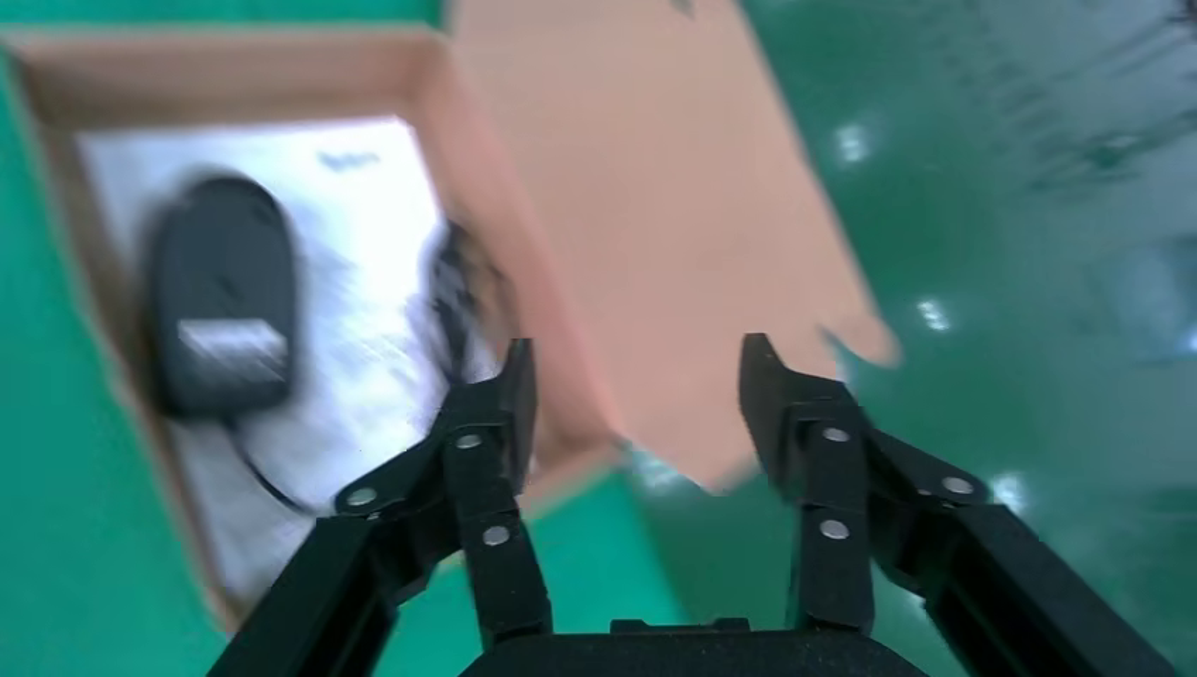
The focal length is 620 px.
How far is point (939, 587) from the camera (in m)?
0.100
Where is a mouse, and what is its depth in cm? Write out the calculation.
Position in the image: (227, 312)
Opposite edges: (219, 177), (219, 421)
Size in pixels = 421 - 177 = 244 px
Physical size: about 11.3 cm
Distance = focal length * physical size / size in pixels = 620 * 11.3 / 244 = 28.7 cm
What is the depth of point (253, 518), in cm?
26.7
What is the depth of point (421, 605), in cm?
29.4
